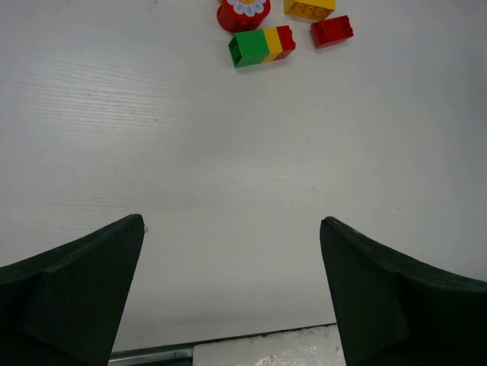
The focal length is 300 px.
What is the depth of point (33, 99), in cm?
31.1
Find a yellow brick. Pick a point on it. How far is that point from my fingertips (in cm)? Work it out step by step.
Where the fingertips would meet: at (229, 221), depth ≈ 14.9 cm
Yellow brick: at (272, 40), depth ≈ 37.1 cm
Forward = object depth − fingertip depth = 37.1 − 14.9 = 22.2 cm
Right of the fingertips ≈ 4.7 cm
Down from the fingertips ≈ -20.2 cm
Distance = √(forward² + right² + down²) = √(22.2² + 4.7² + (-20.2)²) = 30.4 cm
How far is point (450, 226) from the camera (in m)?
0.51
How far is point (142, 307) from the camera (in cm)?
34.1
